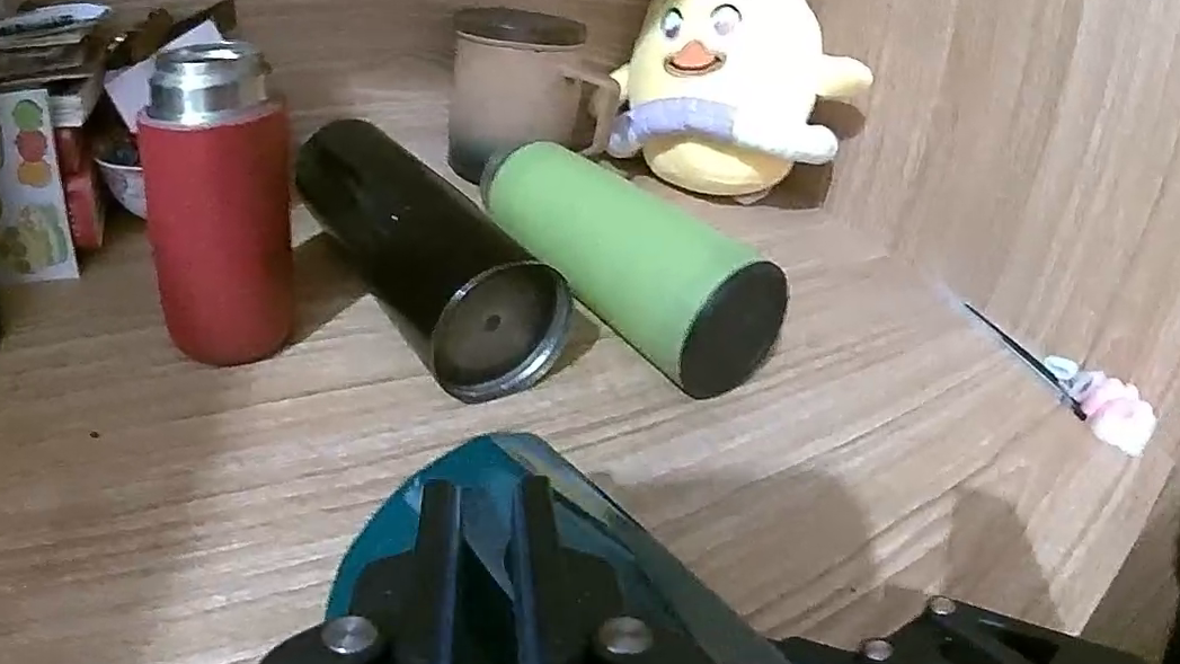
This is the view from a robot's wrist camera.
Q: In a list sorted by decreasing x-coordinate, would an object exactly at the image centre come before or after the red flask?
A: Before.
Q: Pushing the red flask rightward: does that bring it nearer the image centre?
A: Yes.
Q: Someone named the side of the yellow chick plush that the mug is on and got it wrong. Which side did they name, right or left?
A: Right.
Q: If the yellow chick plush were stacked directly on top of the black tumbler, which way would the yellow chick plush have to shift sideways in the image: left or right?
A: Left.
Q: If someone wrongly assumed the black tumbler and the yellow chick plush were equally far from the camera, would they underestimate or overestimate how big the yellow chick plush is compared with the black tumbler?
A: Underestimate.
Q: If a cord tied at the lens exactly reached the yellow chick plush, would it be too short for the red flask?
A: No.
